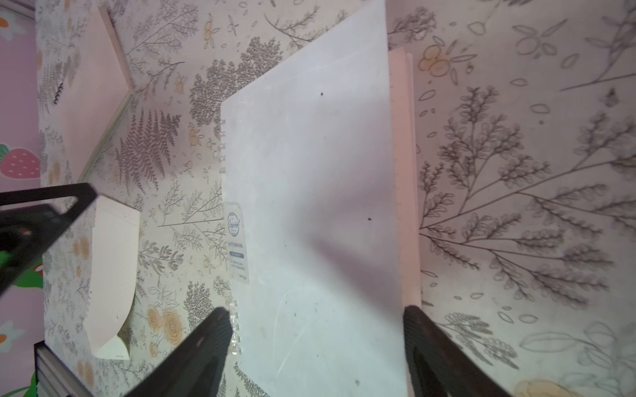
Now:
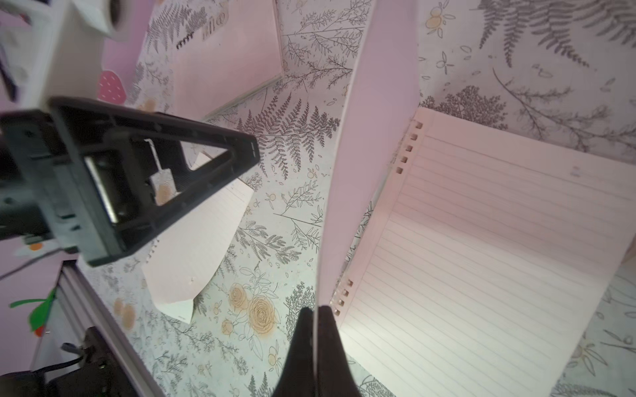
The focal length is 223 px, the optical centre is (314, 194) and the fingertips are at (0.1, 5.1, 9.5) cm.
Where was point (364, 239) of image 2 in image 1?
[220, 219]
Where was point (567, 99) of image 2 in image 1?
[317, 17]
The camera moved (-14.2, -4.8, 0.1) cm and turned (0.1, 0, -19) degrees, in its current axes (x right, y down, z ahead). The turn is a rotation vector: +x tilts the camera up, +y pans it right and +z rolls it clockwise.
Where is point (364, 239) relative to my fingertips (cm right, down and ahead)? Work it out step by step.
Match in image 1: (220, 219)
Lens distortion: small
Without the rotation = (220, 219) rotated by (-0.1, 0, 19) degrees = (217, 187)
Parallax in x = 217 − 364 = -147 px
Pixels from centre = 217 − 314 = -97 px
Depth = (focal length × move right − pixels from centre × move ahead) ÷ parallax = (223 × (-14.2) − (-97) × 0.1) ÷ (-147) = (-3166.6 − (-9.7)) ÷ (-147) = -3156.9 ÷ (-147) = 21.5 cm
Right of the camera ≈ 4.9 cm
Down from the camera ≈ 4.0 cm
From the fingertips = (right, down, depth) − fingertips = (4.9, 4.0, 21.5) − (0.1, 5.1, 9.5) = (4.8, -1.1, 12.0) cm
If I closed now, would that point be between the fingertips? no
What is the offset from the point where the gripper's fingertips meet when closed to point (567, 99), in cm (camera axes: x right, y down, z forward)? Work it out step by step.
Match in image 1: (317, 17)
Lens distortion: small
Without the rotation = (317, 17) rotated by (-0.1, 0, 19) degrees = (374, 28)
Parallax in x = 374 − 567 = -193 px
Pixels from centre = 374 − 314 = 60 px
Depth = (focal length × move right − pixels from centre × move ahead) ÷ parallax = (223 × (-14.2) − 60 × 0.1) ÷ (-193) = (-3166.6 − 6) ÷ (-193) = -3172.6 ÷ (-193) = 16.4 cm
Right of the camera ≈ 18.7 cm
Down from the camera ≈ -6.6 cm
From the fingertips = (right, down, depth) − fingertips = (18.7, -6.6, 16.4) − (0.1, 5.1, 9.5) = (18.6, -11.7, 6.9) cm
If I closed now, would that point be between the fingertips? no
